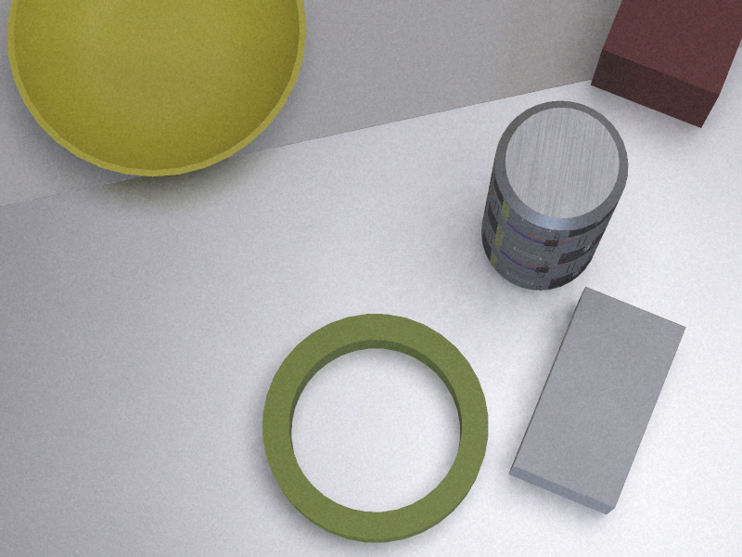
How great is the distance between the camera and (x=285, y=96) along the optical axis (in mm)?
926

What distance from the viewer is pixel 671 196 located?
95.0 cm

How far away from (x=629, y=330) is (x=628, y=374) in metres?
0.019

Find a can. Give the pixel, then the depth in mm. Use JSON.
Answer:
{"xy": [552, 193], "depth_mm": 813}

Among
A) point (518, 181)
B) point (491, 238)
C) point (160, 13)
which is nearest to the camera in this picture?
point (518, 181)

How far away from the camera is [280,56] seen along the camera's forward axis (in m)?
0.944

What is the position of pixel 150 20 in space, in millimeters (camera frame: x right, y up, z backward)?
(-103, 120, -964)

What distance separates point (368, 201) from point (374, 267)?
31mm

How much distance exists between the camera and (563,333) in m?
0.938

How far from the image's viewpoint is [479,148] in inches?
37.61

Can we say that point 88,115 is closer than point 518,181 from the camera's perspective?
No

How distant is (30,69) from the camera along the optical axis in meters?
0.938

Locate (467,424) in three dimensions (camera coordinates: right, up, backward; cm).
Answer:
(4.3, -6.4, -90.7)

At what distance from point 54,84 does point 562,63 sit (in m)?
0.235

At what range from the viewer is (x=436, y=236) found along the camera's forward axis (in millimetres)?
948

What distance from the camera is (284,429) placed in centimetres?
90.7

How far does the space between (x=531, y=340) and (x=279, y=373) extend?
0.117m
